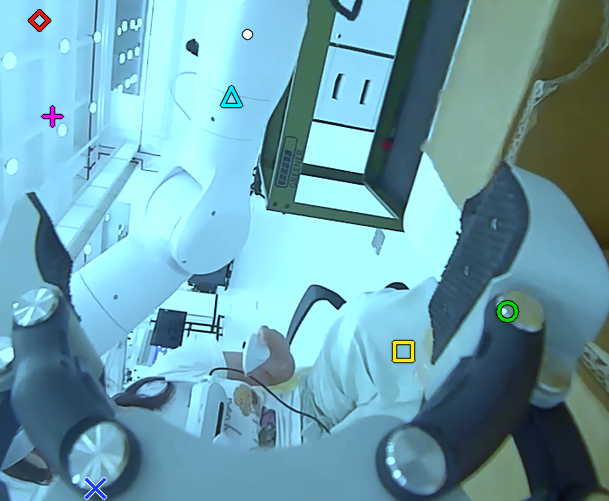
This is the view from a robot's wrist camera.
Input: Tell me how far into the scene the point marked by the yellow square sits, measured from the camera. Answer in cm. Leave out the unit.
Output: 71.8
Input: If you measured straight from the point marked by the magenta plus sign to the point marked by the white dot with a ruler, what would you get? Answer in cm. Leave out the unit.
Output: 672.0
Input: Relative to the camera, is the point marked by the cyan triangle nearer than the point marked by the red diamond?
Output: yes
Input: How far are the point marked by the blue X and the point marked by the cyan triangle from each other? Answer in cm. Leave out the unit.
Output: 34.5
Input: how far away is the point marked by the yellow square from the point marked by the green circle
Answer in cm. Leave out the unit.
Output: 66.9
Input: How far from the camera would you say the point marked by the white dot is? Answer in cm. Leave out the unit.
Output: 32.7
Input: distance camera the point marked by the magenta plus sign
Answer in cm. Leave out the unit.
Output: 564.7
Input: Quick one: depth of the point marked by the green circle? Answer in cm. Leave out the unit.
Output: 7.7
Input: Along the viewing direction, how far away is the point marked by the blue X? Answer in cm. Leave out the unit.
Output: 5.5
